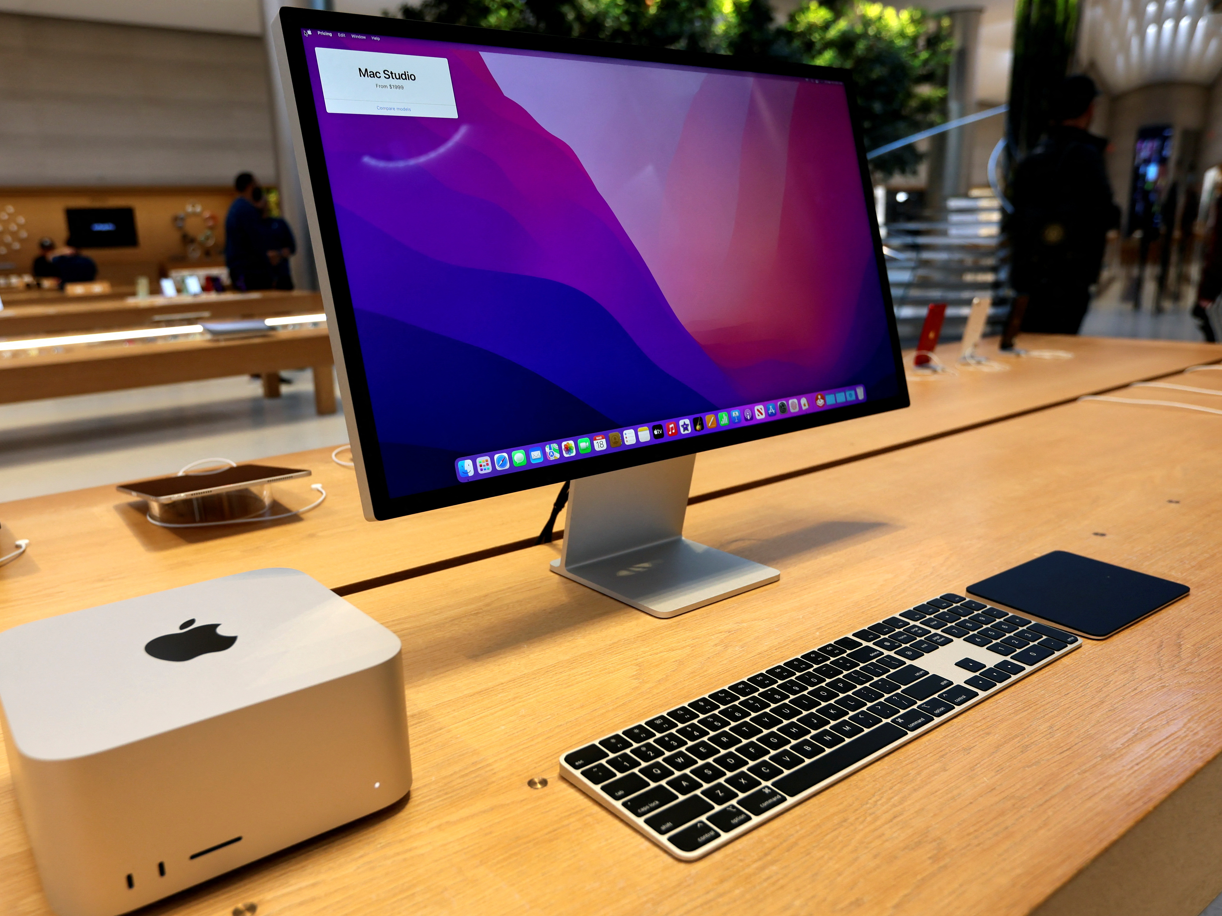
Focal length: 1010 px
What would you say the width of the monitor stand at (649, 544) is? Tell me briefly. Around 18.4 cm, I'd say.
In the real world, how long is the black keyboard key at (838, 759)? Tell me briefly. Estimated 10.2 cm.
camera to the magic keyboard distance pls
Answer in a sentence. The magic keyboard sits about 66.0 cm away.
